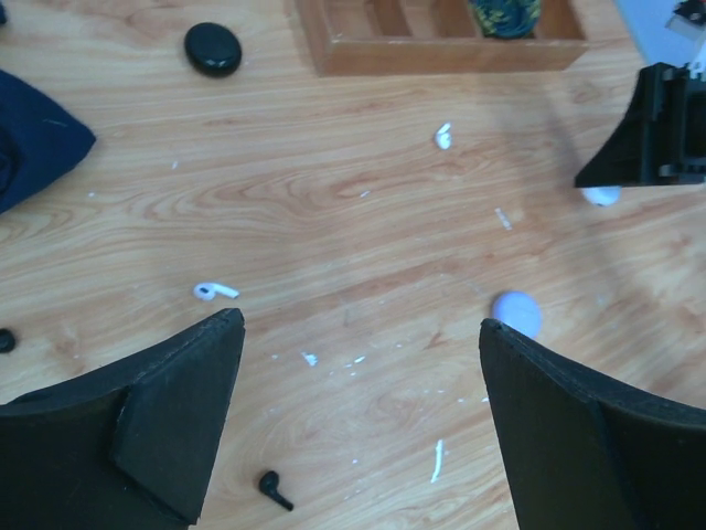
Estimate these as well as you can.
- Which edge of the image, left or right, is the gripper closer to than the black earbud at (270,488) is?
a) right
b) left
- a)
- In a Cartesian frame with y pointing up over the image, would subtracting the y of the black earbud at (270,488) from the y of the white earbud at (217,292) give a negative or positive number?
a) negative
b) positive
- b)
